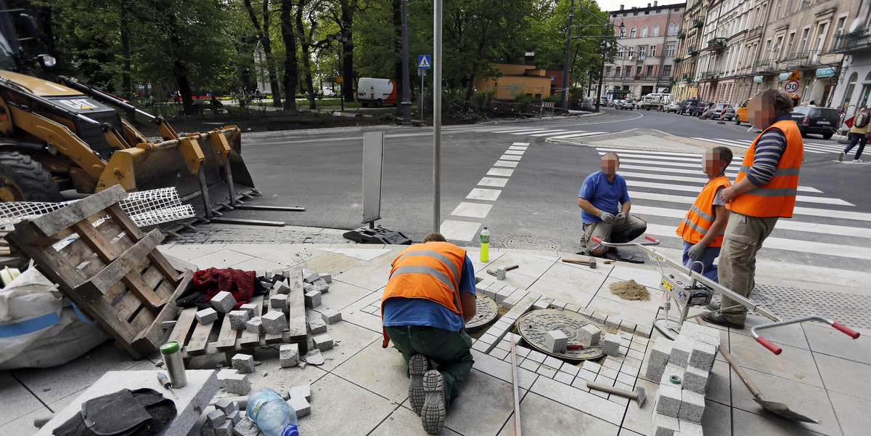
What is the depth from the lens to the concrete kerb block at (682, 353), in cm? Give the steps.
Opposite edges: (686, 336), (676, 365)
Real size across the line of sight ~ 22.0 cm
Apparent size = sqrt((686 - 676)**2 + (365 - 336)**2) = 31 px
Focal length ~ 420 px
Depth = focal length * real size / apparent size = 420 * 22.0 / 31 = 298.1 cm
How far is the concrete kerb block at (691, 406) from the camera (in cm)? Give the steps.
Opposite edges: (694, 391), (689, 421)
Real size across the line of sight ~ 19.2 cm
Apparent size = sqrt((694 - 689)**2 + (421 - 391)**2) = 30 px
Depth = focal length * real size / apparent size = 420 * 19.2 / 30 = 268.8 cm
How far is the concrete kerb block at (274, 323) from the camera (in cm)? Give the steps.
Opposite edges: (261, 322), (286, 322)
Real size across the line of sight ~ 22.0 cm
Apparent size = 286 - 261 = 25 px
Depth = focal length * real size / apparent size = 420 * 22.0 / 25 = 369.6 cm
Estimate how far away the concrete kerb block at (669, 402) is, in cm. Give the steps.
Opposite edges: (670, 385), (666, 415)
Real size across the line of sight ~ 20.3 cm
Apparent size = sqrt((670 - 666)**2 + (415 - 385)**2) = 30 px
Depth = focal length * real size / apparent size = 420 * 20.3 / 30 = 284.2 cm
